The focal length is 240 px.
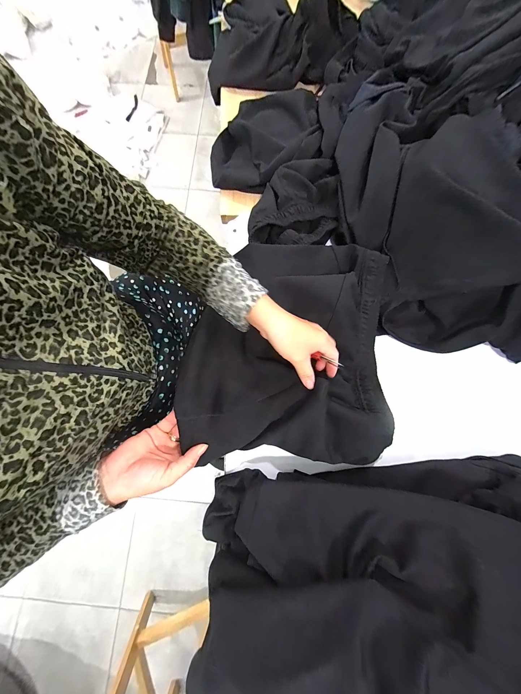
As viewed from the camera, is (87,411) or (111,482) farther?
(111,482)

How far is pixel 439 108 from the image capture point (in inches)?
17.31

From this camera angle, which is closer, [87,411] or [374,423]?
[87,411]

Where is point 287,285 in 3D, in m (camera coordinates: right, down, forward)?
(0.041, -0.094, 0.366)

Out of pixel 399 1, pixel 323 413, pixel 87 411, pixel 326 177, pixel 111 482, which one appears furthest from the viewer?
pixel 399 1

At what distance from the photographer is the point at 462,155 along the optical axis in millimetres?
328

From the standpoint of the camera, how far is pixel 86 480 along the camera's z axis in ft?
0.887

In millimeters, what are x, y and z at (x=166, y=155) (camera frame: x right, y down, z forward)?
(-559, -1134, 1431)

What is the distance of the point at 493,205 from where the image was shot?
321 millimetres

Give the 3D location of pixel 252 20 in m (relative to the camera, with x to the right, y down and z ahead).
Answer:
(-0.019, -0.748, 0.554)

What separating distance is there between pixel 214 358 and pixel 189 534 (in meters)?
1.000

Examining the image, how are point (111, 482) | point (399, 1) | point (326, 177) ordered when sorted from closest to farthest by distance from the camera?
point (111, 482) < point (326, 177) < point (399, 1)

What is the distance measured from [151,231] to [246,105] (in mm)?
448

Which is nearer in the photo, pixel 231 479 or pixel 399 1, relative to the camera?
pixel 231 479

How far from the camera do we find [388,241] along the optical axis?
0.386 metres

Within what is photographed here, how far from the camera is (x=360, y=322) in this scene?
14.79 inches

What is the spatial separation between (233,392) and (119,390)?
0.154 m

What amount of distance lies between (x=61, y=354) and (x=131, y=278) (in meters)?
0.304

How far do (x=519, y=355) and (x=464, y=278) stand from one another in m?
0.171

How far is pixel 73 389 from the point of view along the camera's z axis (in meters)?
0.227

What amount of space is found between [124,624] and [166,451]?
1159mm

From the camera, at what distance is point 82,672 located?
911 mm

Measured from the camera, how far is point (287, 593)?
25.1 cm
